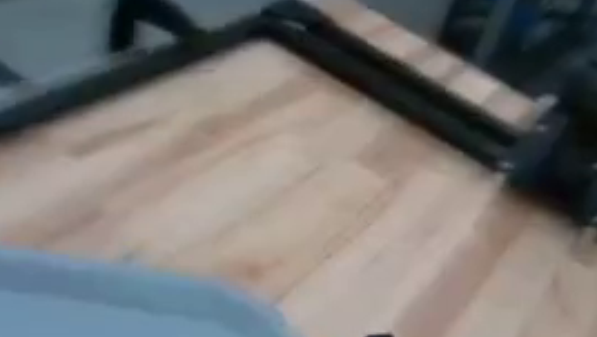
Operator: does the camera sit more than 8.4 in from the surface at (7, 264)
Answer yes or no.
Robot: yes
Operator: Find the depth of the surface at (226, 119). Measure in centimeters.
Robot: Around 69.9 cm.
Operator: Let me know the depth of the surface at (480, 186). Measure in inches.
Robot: About 28.0 in from the camera.
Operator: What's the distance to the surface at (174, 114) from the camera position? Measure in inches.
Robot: Approximately 27.0 in.
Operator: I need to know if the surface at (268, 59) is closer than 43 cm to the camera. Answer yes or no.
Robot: no
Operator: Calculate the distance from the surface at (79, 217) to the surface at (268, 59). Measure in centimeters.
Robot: Around 31.4 cm, point to point.
